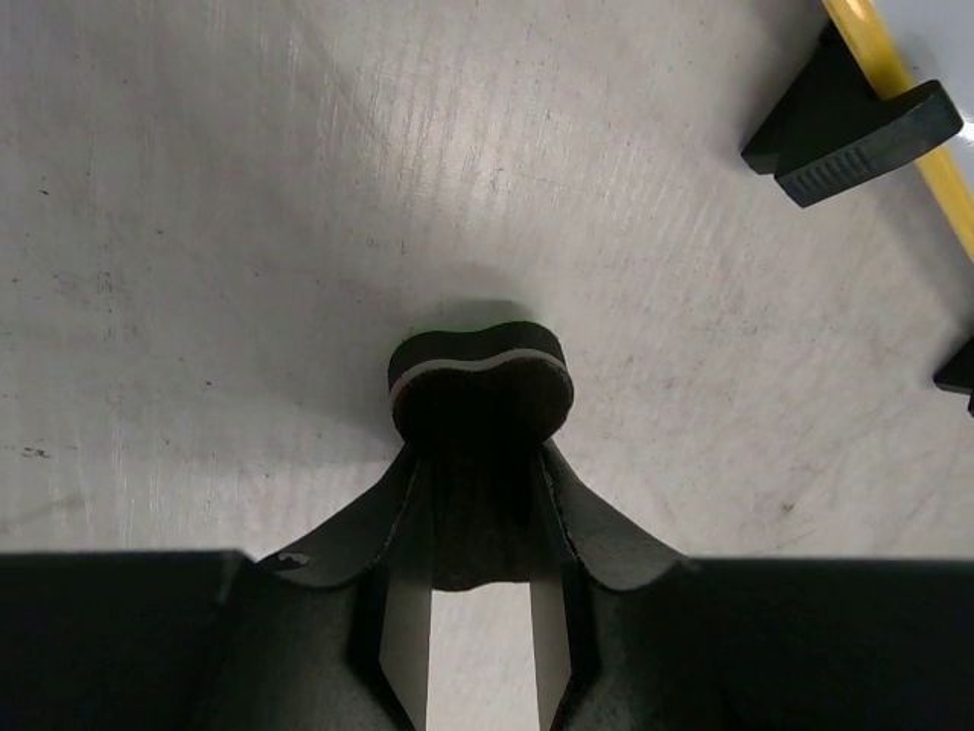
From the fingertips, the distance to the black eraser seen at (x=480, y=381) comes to 3.1cm.
